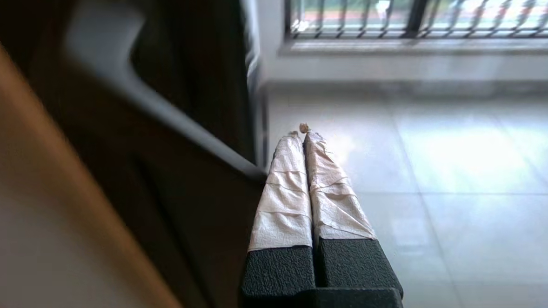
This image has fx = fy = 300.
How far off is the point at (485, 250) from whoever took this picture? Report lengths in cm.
Approximately 118 cm

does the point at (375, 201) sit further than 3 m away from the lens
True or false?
False

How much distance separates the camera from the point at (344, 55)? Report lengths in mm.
Approximately 1740 mm

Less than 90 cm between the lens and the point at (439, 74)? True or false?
False

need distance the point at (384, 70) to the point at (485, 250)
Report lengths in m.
Approximately 1.08 m

